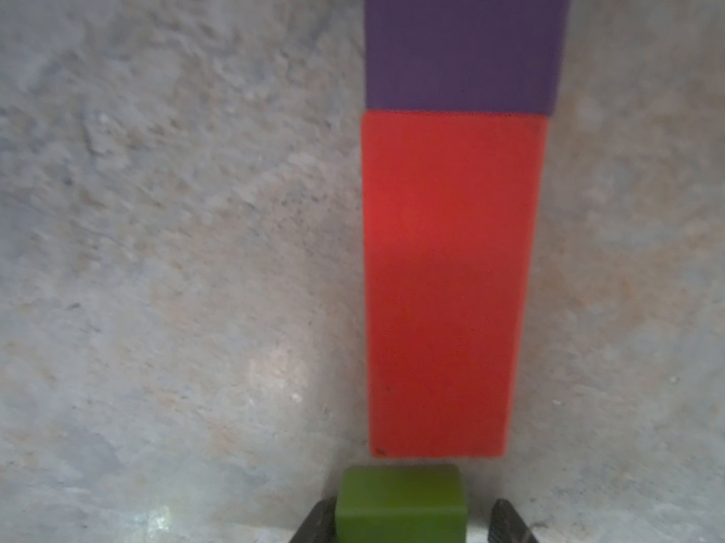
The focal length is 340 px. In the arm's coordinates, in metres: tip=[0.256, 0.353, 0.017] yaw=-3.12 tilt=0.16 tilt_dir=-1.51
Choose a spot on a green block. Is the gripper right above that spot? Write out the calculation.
Green block: at (401, 510)
Spot straight below the gripper: (415, 511)
Error right in the picture ≈ -0.003 m
Error up in the picture ≈ 0.013 m
Picture right, in the arm's axes = (cos(yaw), sin(yaw)) = (cos(-3.12), sin(-3.12)) = (-1.000, -0.022)
Picture up, in the arm's axes = (-sin(yaw), cos(yaw)) = (0.022, -1.000)
Move = error right × picture right + error up × picture up = -0.003 × (-1.000, -0.022) + 0.013 × (0.022, -1.000) = (0.003, -0.013) m
Goal = tip + move = (0.256, 0.353) + (0.003, -0.013) = (0.259, 0.340) m
Length of the move = √(0.003² + (-0.013)²) = 0.013 m
Lined up (within 0.02 m)? 0.013 < 0.02, so yes
